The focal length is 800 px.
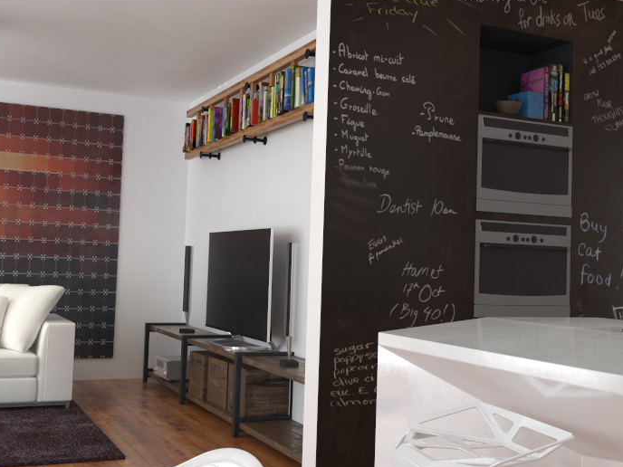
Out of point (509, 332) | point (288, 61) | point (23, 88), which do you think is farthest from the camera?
point (23, 88)

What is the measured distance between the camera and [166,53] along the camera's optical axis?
222 inches

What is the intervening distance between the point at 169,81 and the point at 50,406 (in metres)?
2.70

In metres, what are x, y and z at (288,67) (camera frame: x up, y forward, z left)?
(1.10, 5.31, 0.15)

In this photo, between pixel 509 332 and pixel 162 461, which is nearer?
pixel 509 332

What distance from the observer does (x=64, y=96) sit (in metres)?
6.90

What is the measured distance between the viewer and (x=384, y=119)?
3.62 m

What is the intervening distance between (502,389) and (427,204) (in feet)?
6.52

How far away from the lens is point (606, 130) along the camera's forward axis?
418cm

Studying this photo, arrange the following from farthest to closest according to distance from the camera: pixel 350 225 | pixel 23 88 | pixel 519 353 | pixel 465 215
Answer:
1. pixel 23 88
2. pixel 465 215
3. pixel 350 225
4. pixel 519 353

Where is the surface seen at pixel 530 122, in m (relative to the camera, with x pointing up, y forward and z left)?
(0.55, 3.96, -1.08)

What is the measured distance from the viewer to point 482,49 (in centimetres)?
426

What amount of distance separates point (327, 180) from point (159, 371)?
350cm

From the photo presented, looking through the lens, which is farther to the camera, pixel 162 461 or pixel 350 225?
pixel 162 461

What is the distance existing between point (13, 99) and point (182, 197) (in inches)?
65.5

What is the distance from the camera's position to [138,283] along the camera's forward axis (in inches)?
281

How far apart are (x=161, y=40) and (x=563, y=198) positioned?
9.24ft

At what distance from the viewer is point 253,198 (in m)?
5.79

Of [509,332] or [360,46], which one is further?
[360,46]

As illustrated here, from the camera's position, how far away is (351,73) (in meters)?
3.55

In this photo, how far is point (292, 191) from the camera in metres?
5.15

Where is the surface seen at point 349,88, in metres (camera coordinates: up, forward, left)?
(0.64, 3.54, -0.17)

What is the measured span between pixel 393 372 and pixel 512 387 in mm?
468
